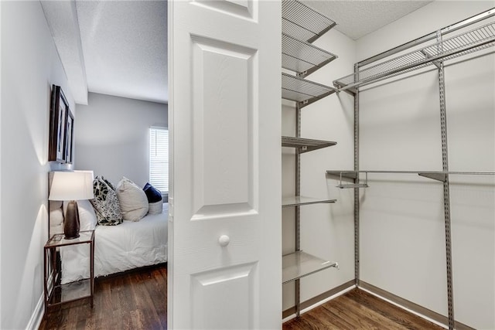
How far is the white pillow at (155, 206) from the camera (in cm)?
322.1
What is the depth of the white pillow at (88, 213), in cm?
248.2
